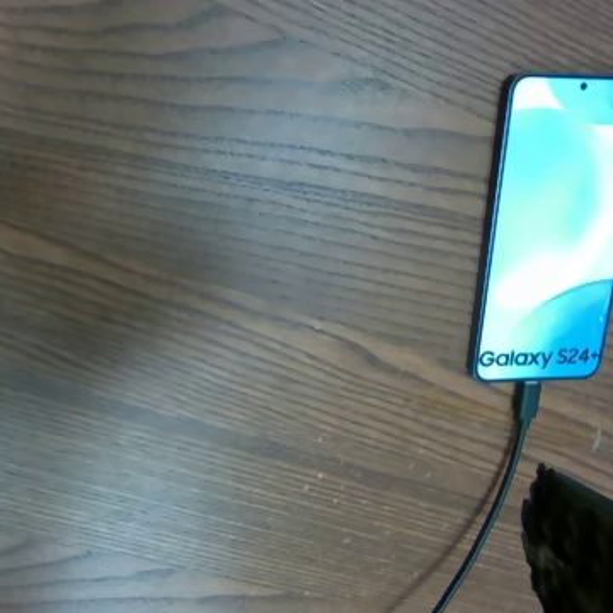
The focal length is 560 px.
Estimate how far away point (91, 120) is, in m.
0.249
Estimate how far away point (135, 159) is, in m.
0.256
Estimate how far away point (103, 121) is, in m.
0.250
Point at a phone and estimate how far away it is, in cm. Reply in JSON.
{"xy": [574, 116], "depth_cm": 26.9}
